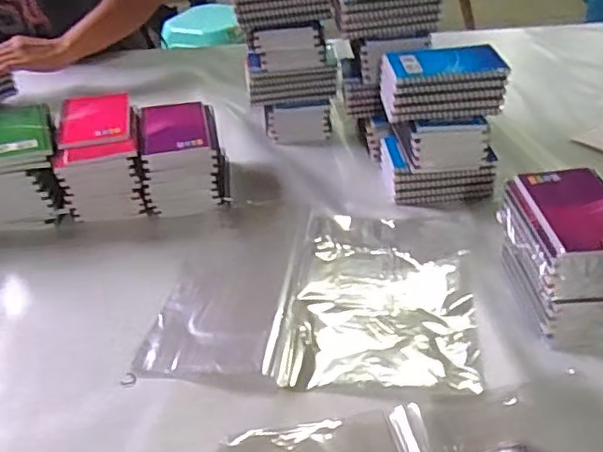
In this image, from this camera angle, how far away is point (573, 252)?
0.499 metres

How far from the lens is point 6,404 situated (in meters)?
0.546

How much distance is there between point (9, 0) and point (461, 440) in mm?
1030

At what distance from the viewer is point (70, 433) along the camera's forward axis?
517 millimetres

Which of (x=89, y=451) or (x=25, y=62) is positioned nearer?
(x=89, y=451)

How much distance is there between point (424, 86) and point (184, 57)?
614 mm

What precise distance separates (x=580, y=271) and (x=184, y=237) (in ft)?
1.454

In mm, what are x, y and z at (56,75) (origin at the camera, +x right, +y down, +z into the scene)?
(-421, -259, 1046)

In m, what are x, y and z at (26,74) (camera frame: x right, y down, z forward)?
(-0.461, -0.254, 1.022)

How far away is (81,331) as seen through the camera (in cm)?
61.2

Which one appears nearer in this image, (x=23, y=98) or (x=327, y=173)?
(x=327, y=173)

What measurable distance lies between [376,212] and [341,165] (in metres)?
0.128

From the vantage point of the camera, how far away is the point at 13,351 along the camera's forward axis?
1.962 ft

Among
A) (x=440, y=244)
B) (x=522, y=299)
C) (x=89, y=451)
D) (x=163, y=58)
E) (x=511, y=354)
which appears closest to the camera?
(x=89, y=451)

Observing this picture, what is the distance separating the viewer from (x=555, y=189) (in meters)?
0.575

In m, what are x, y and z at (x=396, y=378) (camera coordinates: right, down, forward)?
(0.086, 0.139, 0.545)

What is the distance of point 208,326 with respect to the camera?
0.599m

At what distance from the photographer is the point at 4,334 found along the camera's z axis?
618 mm

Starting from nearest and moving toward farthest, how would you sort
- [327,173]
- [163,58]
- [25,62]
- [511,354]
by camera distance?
[511,354] < [327,173] < [25,62] < [163,58]

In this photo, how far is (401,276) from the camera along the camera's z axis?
648mm

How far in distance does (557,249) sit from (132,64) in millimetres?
857

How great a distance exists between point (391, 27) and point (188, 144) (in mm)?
297

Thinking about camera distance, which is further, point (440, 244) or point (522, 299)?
point (440, 244)
